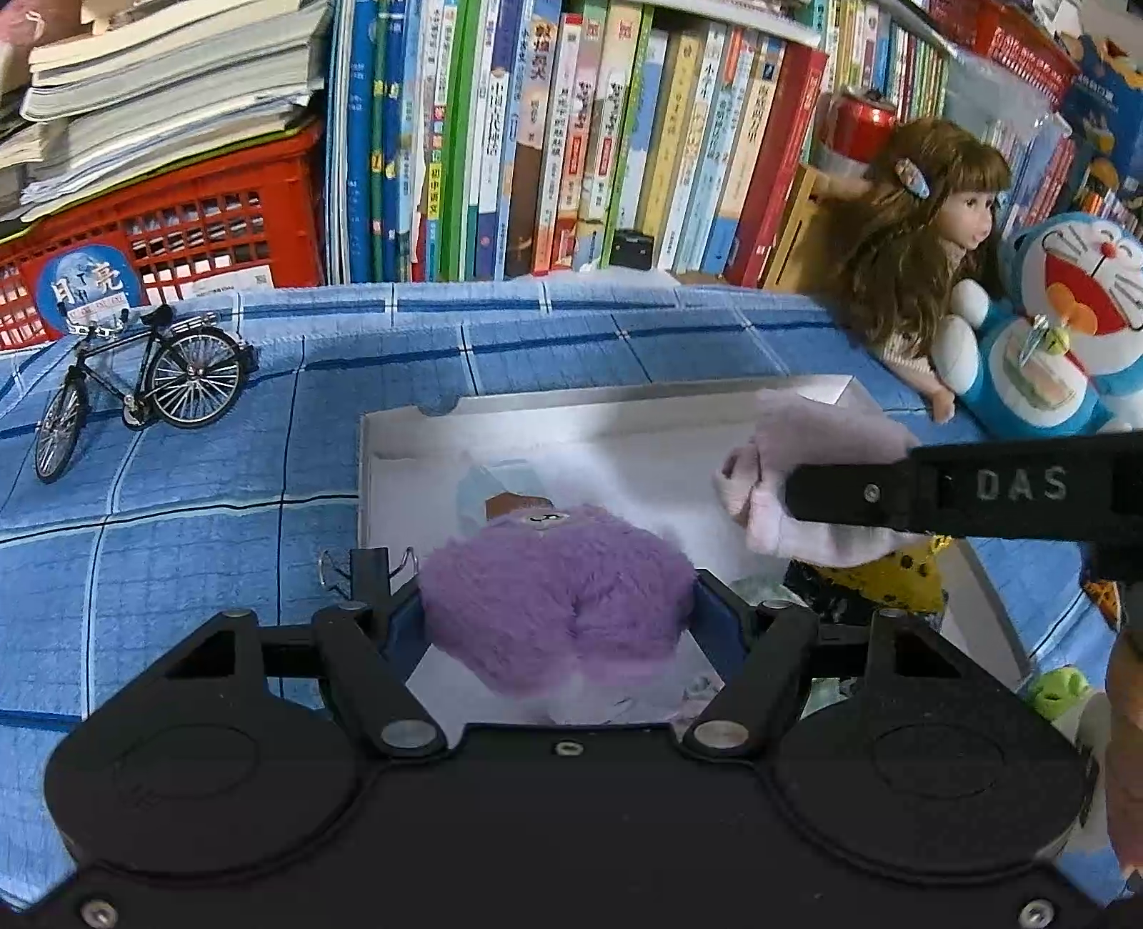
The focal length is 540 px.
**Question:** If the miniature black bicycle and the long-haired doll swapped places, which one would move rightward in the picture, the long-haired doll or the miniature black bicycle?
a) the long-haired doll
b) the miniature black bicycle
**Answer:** b

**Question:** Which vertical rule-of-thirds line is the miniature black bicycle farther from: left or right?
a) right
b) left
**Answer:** a

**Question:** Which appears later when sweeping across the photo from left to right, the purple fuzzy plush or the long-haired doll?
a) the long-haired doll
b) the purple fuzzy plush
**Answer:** a

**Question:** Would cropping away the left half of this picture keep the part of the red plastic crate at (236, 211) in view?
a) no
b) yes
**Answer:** a

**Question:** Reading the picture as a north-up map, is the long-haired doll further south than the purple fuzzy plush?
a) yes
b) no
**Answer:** b

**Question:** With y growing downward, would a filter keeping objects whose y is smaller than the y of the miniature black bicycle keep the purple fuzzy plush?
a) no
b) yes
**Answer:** a

